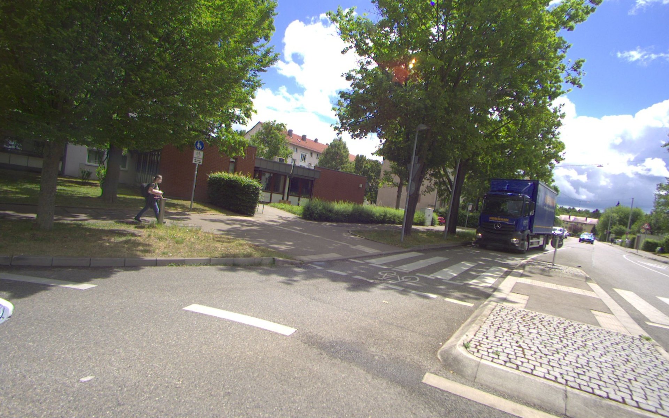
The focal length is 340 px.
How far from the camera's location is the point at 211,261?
23.1 feet

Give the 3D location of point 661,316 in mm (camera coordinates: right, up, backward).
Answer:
(7036, -2043, -7433)

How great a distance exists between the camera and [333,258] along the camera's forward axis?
9862 mm

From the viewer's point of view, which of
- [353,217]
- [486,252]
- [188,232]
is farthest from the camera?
[353,217]

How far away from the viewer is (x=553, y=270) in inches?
457

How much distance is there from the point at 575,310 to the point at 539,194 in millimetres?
14151

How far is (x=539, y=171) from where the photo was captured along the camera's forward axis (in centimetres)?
2557

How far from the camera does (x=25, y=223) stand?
8.22 meters

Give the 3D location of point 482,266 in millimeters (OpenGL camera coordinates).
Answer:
(5055, -1621, -11877)

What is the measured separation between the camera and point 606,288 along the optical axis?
33.9 ft

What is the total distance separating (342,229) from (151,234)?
10.7 m

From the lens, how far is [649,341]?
199 inches

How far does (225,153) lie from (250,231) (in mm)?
6492

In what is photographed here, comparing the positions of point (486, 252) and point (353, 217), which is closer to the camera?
point (486, 252)

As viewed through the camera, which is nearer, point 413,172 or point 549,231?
point 413,172

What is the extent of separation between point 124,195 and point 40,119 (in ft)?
44.2

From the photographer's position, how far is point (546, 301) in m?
7.55

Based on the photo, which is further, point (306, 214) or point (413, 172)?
point (306, 214)

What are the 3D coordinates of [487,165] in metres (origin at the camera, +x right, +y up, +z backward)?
(9.87, 3.28, -22.36)

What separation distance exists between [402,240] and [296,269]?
335 inches

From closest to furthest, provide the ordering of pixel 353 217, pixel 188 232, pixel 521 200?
1. pixel 188 232
2. pixel 521 200
3. pixel 353 217

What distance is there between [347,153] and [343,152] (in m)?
1.74

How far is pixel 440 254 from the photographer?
1421cm
